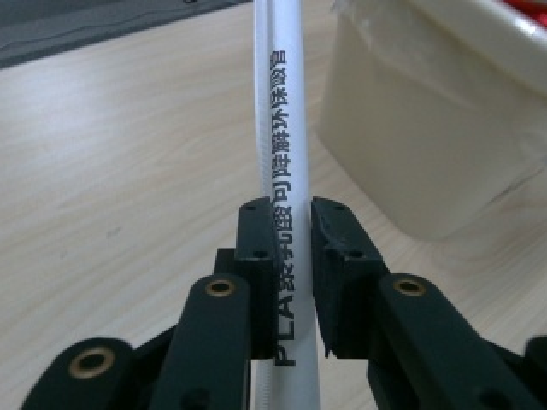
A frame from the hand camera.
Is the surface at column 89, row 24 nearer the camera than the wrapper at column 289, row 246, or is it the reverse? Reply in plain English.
In the comparison between the surface at column 89, row 24 and the wrapper at column 289, row 246, the closer to the camera is the wrapper at column 289, row 246.
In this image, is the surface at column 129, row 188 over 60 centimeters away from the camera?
no
